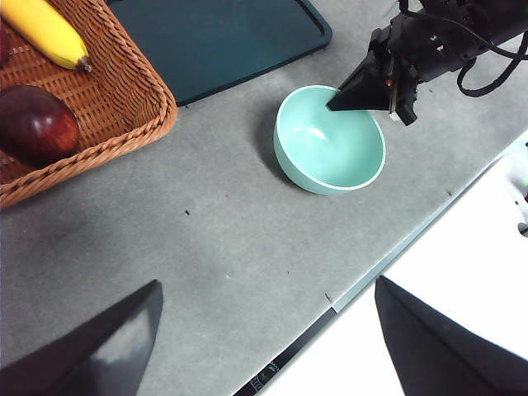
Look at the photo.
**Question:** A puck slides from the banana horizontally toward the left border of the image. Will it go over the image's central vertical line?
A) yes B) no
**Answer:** B

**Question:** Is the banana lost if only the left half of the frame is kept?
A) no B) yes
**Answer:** A

